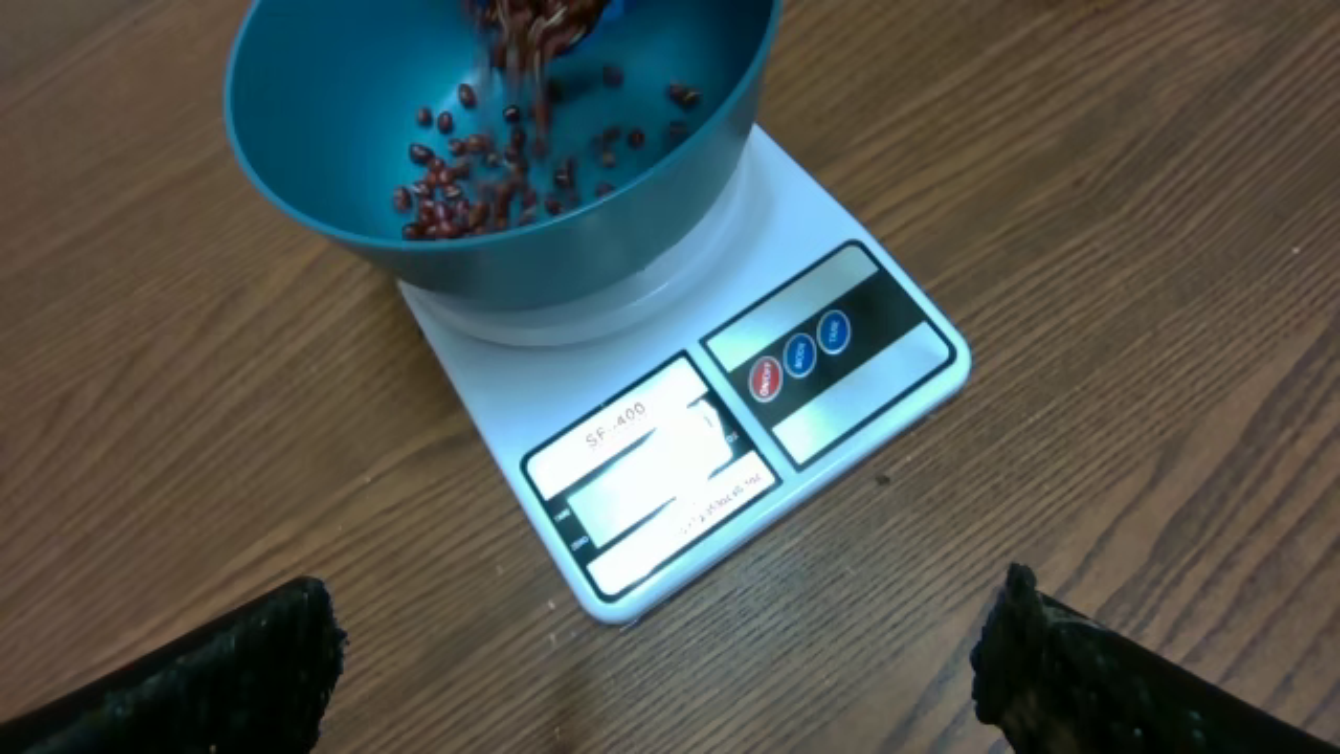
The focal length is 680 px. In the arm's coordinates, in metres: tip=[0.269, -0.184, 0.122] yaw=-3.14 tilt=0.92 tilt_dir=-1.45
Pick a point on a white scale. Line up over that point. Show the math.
White scale: pixel (681, 398)
Going straight down, the gripper lands at: (729, 669)
Offset right in the picture ≈ -0.013 m
Offset up in the picture ≈ 0.083 m
Picture right, in the arm's axes = (cos(yaw), sin(yaw)) = (cos(-3.14), sin(-3.14)) = (-1.000, -0.002)
Picture up, in the arm's axes = (-sin(yaw), cos(yaw)) = (0.002, -1.000)
Move = offset right × picture right + offset up × picture up = -0.013 × (-1.000, -0.002) + 0.083 × (0.002, -1.000) = (0.013, -0.083) m
Target = tip + move = (0.269, -0.184) + (0.013, -0.083) = (0.282, -0.267) m
Length of the move = √(0.013² + (-0.083)²) = 0.084 m
Lined up to begin with (within 0.02 m)? 0.084 ≥ 0.02, so no
